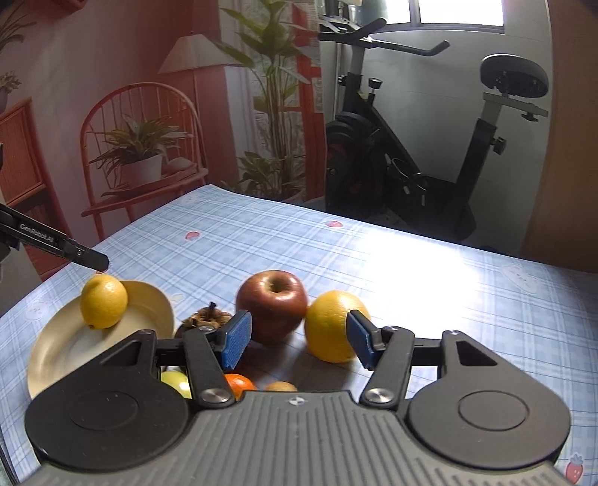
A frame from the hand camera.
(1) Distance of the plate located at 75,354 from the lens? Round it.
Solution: roughly 8 in
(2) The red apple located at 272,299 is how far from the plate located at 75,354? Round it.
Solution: roughly 9 in
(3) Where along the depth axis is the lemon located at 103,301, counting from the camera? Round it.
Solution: roughly 9 in
